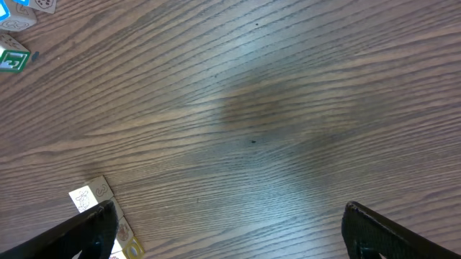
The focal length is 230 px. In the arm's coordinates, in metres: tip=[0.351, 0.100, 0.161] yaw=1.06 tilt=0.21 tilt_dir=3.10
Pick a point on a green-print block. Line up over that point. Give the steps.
Green-print block: at (15, 57)
Going straight down, the gripper lands at: (243, 124)
Offset right in the picture ≈ -0.253 m
Offset up in the picture ≈ 0.069 m
Picture right, in the arm's axes = (cos(yaw), sin(yaw)) = (cos(1.06), sin(1.06)) = (0.489, 0.872)
Picture up, in the arm's axes = (-sin(yaw), cos(yaw)) = (-0.872, 0.489)
Move = offset right · picture right + offset up · picture up = -0.253 · (0.489, 0.872) + 0.069 · (-0.872, 0.489) = (-0.184, -0.187) m
Target = tip + move = (0.351, 0.100) + (-0.184, -0.187) = (0.167, -0.087) m
Length of the move = √((-0.184)² + (-0.187)²) = 0.262 m
Lined up to begin with (within 0.02 m)? 0.262 ≥ 0.02, so no
